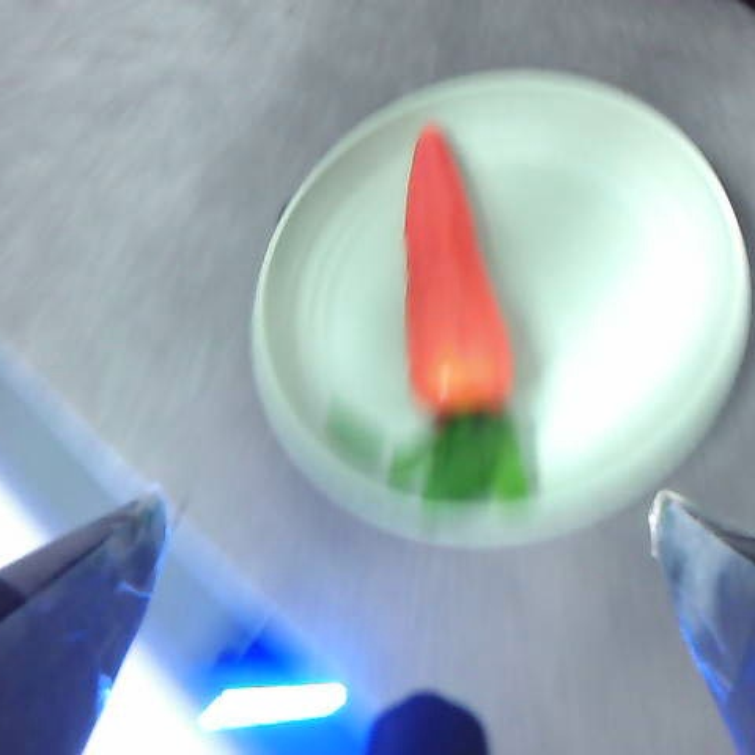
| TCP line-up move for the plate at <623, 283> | right: 8.7 cm; up: 0.1 cm |
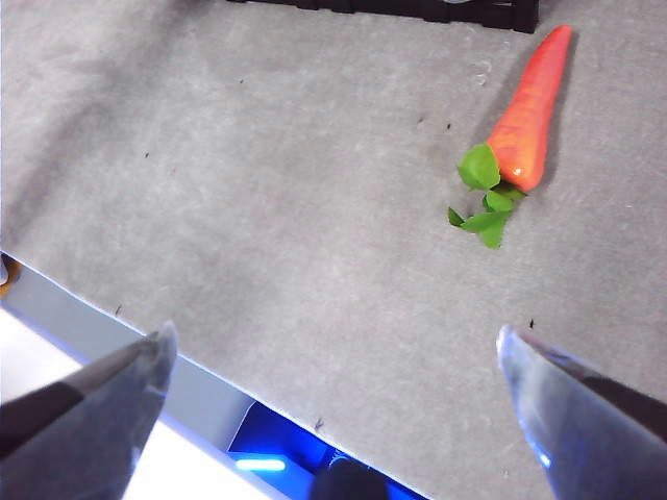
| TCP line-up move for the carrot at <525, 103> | right: 12.9 cm; up: 4.8 cm |
